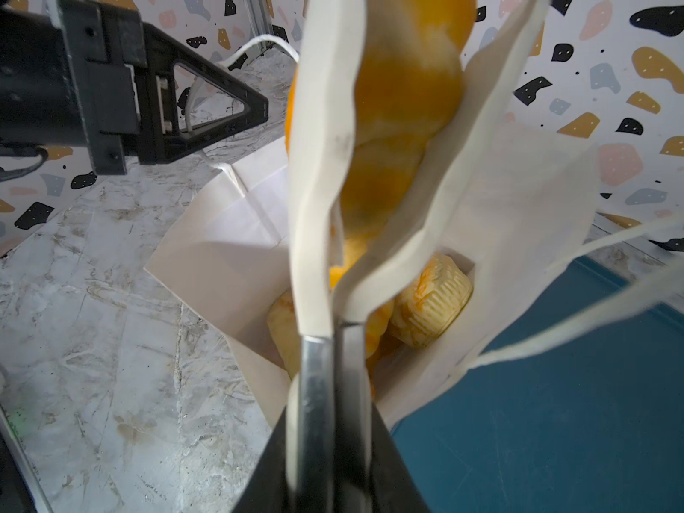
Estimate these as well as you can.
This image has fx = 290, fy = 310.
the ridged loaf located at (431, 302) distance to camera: 209 mm
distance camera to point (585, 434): 324 mm
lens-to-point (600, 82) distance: 359 mm
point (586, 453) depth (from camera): 317 mm
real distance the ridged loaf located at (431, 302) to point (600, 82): 368 mm
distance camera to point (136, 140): 151 mm
